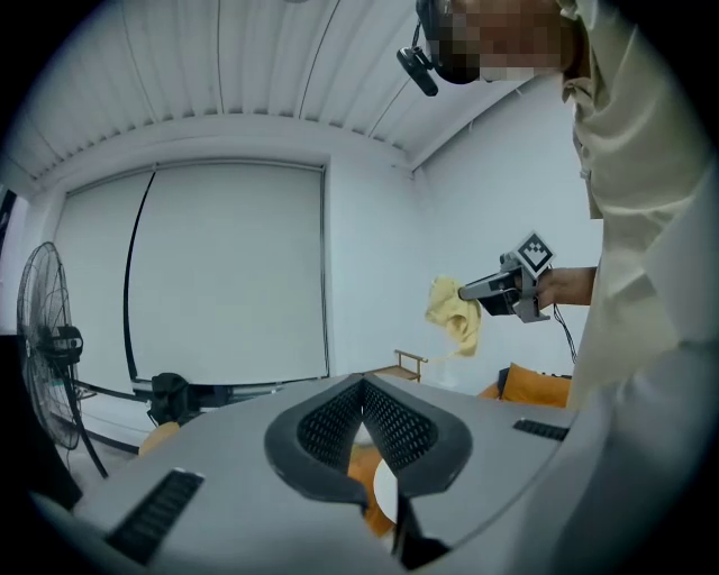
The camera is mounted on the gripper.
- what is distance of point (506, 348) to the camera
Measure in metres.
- ~1.058 metres
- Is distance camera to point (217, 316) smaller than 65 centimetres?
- No
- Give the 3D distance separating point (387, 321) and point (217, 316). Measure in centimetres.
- ~135.7 centimetres
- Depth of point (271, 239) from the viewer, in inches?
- ~50.3 inches
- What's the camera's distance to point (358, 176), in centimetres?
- ~147.2 centimetres
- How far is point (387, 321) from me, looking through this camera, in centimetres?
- ~140.9 centimetres
